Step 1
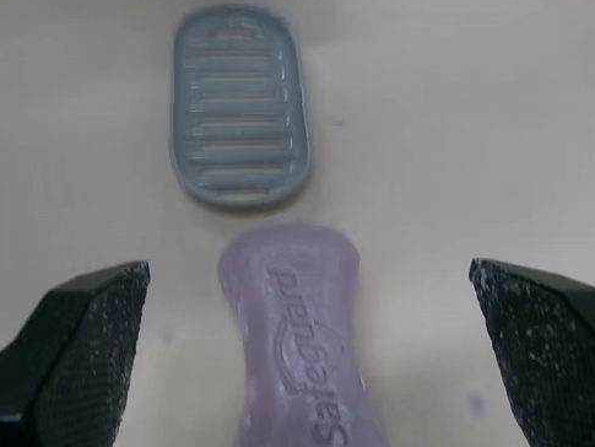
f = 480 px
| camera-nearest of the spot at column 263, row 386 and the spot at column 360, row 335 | The spot at column 263, row 386 |
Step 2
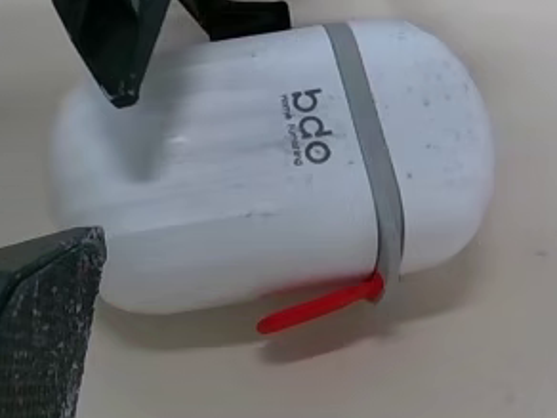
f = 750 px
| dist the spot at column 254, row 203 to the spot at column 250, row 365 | 1.7 inches |
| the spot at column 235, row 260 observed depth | 6.8 inches |
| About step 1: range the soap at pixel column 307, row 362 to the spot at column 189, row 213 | 2.8 inches |
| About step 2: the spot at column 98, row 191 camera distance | 6.7 inches |
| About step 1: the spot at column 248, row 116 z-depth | 7.3 inches |
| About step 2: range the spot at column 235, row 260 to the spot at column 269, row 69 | 1.9 inches |
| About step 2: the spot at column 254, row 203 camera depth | 6.7 inches |
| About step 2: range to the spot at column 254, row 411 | 7.0 inches |
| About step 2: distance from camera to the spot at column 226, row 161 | 6.8 inches |
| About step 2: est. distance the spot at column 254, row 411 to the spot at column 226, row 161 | 2.4 inches |
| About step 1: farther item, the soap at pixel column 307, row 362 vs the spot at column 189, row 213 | The spot at column 189, row 213 |
